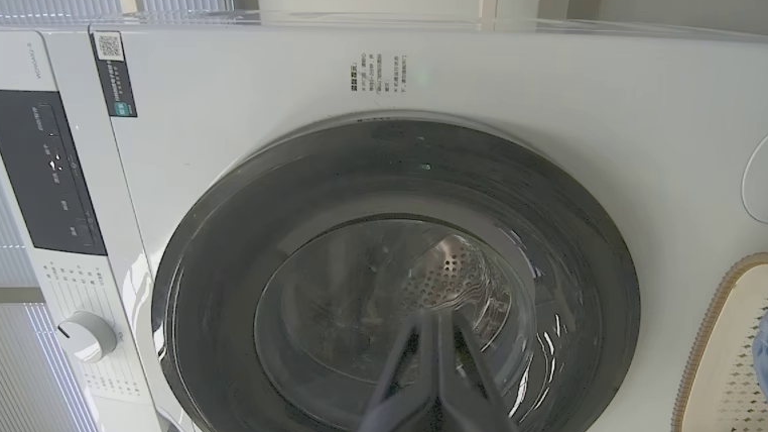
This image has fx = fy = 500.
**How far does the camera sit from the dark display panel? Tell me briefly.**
Close to 43.1 cm.

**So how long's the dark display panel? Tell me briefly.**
Around 14.8 cm long.

